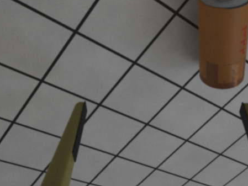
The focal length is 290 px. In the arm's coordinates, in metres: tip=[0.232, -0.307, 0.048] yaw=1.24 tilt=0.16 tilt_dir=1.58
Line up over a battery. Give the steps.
Battery: pixel (223, 36)
Where the gripper would land: (156, 78)
Error right in the image: about 0.027 m
Error up in the image: about 0.043 m
Image right, in the arm's axes = (cos(yaw), sin(yaw)) = (cos(1.24), sin(1.24)) = (0.325, 0.946)
Image up, in the arm's axes = (-sin(yaw), cos(yaw)) = (-0.946, 0.325)
Move = error right * image right + error up * image up = 0.027 * (0.325, 0.946) + 0.043 * (-0.946, 0.325) = (-0.032, 0.040) m
Target = tip + move = (0.232, -0.307) + (-0.032, 0.040) = (0.200, -0.267) m
Distance to move = sqrt((-0.032)^2 + 0.040^2) = 0.051 m
Lined up to begin with (within 0.02 m)? 0.051 >= 0.02, so no
